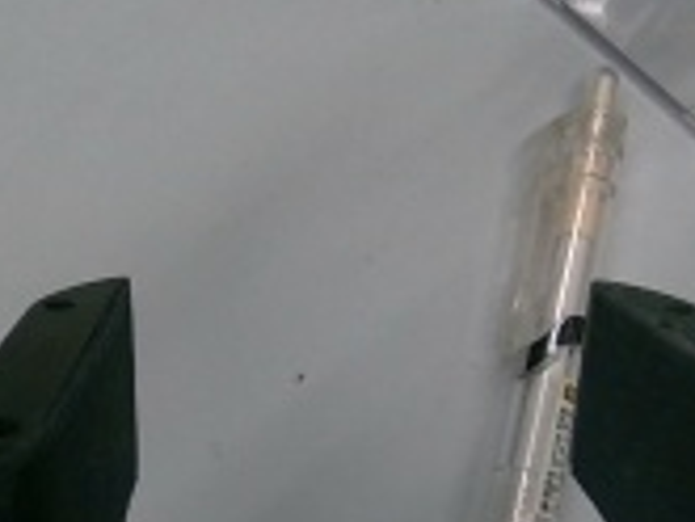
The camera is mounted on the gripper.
Along the viewing direction, how far away is the pen located at (545, 406)? Report lengths in centimeters. A rough figure will do.
=> 17 centimetres
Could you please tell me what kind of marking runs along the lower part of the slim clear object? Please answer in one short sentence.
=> There is a line of dark printed characters running along it.
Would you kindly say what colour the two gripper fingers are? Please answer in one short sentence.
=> The gripper fingers are very dark, close to black.
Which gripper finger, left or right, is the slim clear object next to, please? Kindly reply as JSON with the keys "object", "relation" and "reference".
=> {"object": "slim clear object", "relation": "next to", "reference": "right gripper finger"}
Work out how far the surface at (212, 157) is from the camera's viewpoint. Report lengths in centimeters. A rough figure will do.
=> 19 centimetres
Which is at a greater distance from the camera, the surface at (98, 178) or the surface at (410, 503)?
=> The surface at (98, 178)
